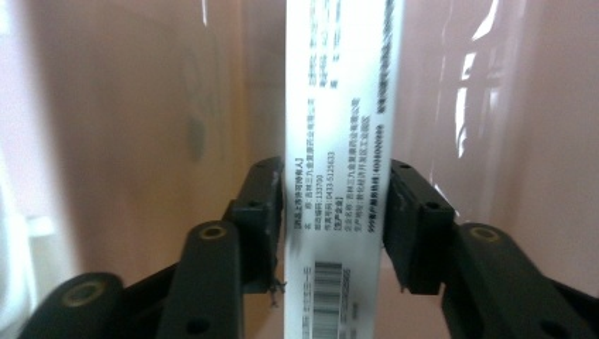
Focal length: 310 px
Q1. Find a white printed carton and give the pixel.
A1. 339,141

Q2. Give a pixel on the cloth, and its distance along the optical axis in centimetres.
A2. cloth not visible

